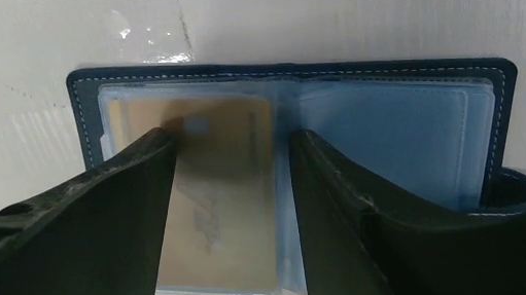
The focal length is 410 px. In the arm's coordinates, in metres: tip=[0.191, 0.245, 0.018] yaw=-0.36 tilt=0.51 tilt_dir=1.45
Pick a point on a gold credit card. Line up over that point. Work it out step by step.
Gold credit card: pixel (221, 194)
Going straight down, the gripper lands at: (232, 138)
Gap right in the image: about -0.004 m
Gap up in the image: about -0.024 m
Image right, in the arm's axes = (cos(yaw), sin(yaw)) = (cos(-0.36), sin(-0.36)) = (0.936, -0.352)
Image up, in the arm's axes = (-sin(yaw), cos(yaw)) = (0.352, 0.936)
Move = gap right * image right + gap up * image up = -0.004 * (0.936, -0.352) + (-0.024) * (0.352, 0.936) = (-0.012, -0.021) m
Target = tip + move = (0.191, 0.245) + (-0.012, -0.021) = (0.179, 0.224) m
Distance to move = sqrt((-0.012)^2 + (-0.021)^2) = 0.024 m
Lined up before the move (within 0.02 m)? 0.024 >= 0.02, so no
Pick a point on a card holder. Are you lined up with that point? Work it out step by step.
Card holder: pixel (396, 137)
Going straight down, the gripper lands at: (232, 138)
Gap right in the image: about 0.058 m
Gap up in the image: about 0.005 m
Image right, in the arm's axes = (cos(yaw), sin(yaw)) = (cos(-0.36), sin(-0.36)) = (0.936, -0.352)
Image up, in the arm's axes = (-sin(yaw), cos(yaw)) = (0.352, 0.936)
Move = gap right * image right + gap up * image up = 0.058 * (0.936, -0.352) + 0.005 * (0.352, 0.936) = (0.056, -0.016) m
Target = tip + move = (0.191, 0.245) + (0.056, -0.016) = (0.247, 0.229) m
Distance to move = sqrt(0.056^2 + (-0.016)^2) = 0.058 m
Lined up (within 0.02 m)? 0.058 >= 0.02, so no
